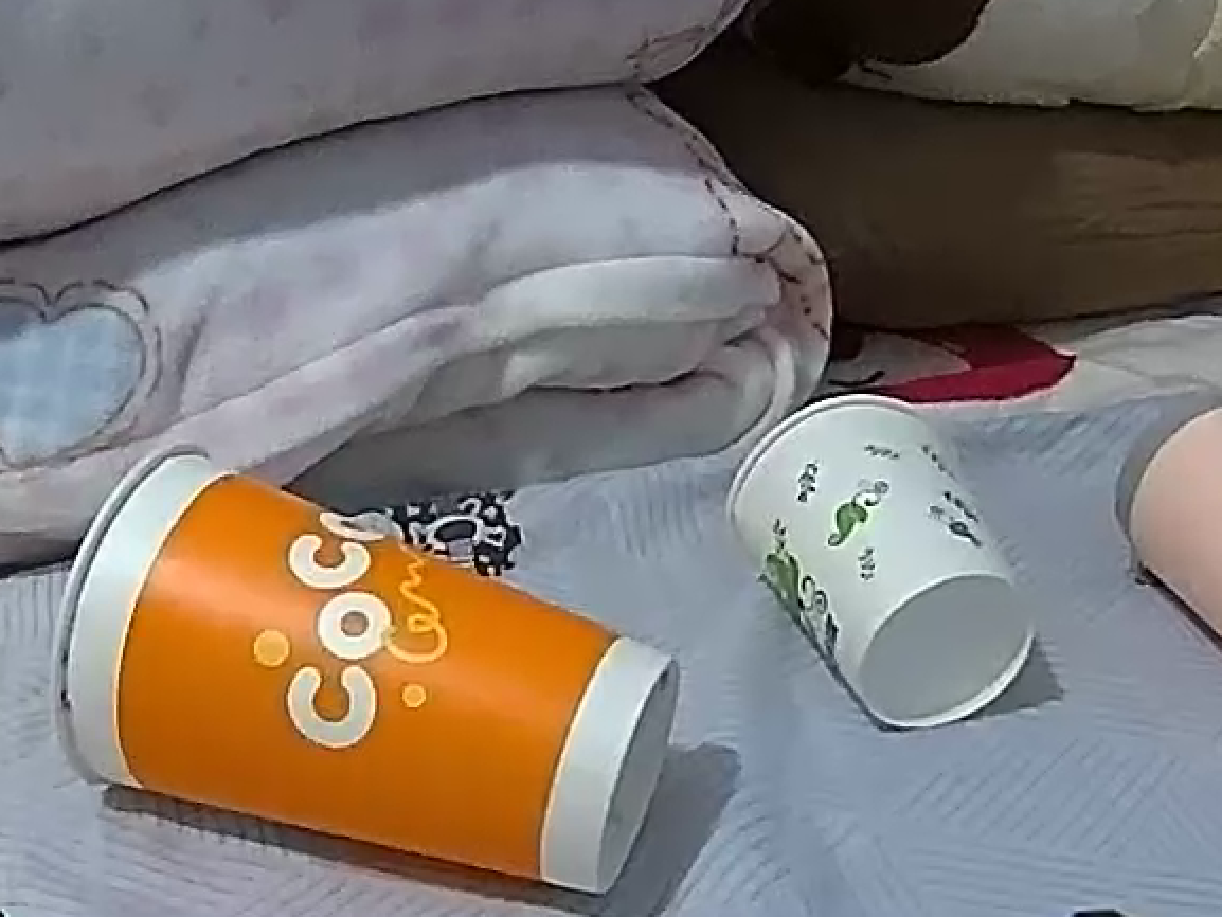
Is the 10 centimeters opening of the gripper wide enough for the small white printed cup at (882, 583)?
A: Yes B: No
A
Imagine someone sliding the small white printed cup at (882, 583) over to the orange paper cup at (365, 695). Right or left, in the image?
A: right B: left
B
